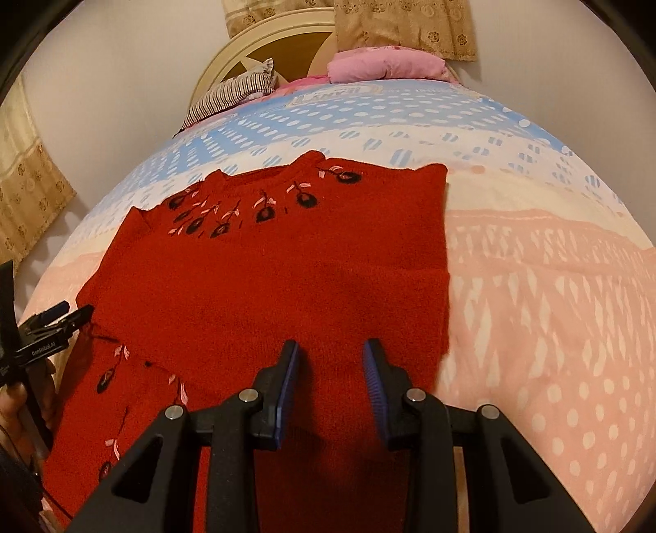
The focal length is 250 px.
**Question:** Compute the depth of pixel (201, 329) in camera coordinates. I need it in meters.
**Answer:** 0.141

**Question:** How far away from the viewer does pixel (240, 358) sit? I need it in meters.
**Answer:** 0.126

**Question:** So how far away from us is pixel (391, 439) in this picture? I need it in meters.
**Answer:** 0.064

**Question:** I'd like the distance from the camera to pixel (316, 105). I need it in meters.
**Answer:** 0.535

**Question:** How far from the camera would you say pixel (331, 323) is? I need it in meters.
**Answer:** 0.133

